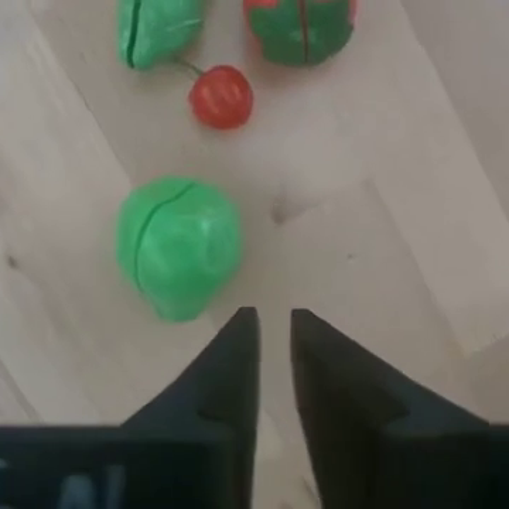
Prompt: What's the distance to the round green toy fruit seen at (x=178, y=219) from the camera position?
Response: 16.5 centimetres

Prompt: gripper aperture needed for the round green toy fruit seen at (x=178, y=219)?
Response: 4.8 centimetres

